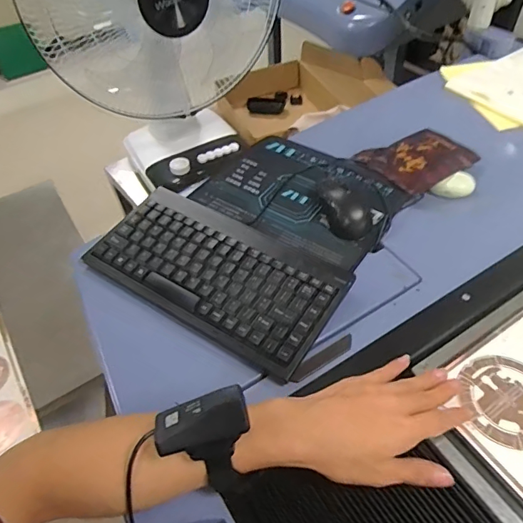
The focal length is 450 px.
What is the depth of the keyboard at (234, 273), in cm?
52.3
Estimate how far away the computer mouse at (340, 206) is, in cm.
58.4
